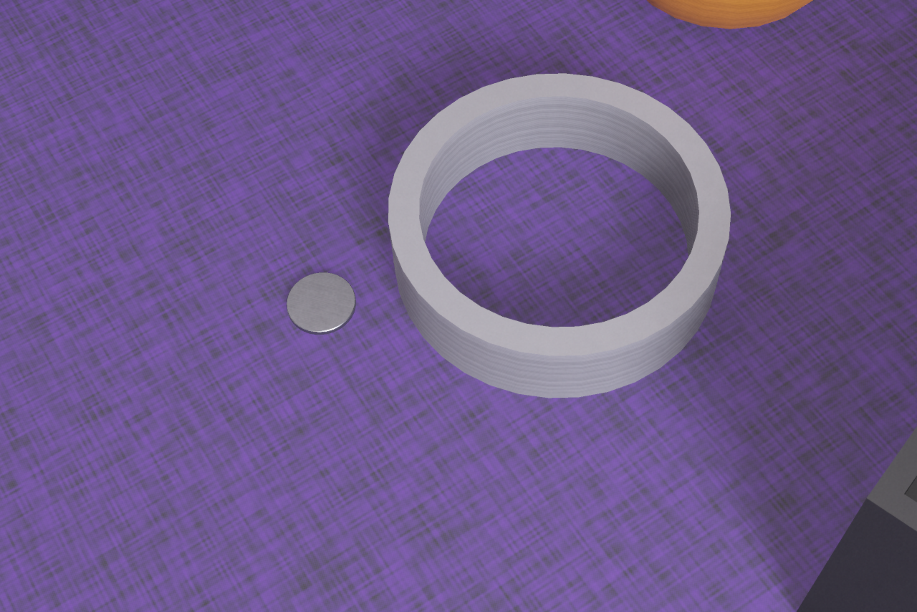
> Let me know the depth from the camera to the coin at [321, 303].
37.2cm
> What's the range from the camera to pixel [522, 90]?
38.1cm
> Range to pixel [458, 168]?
38.9cm
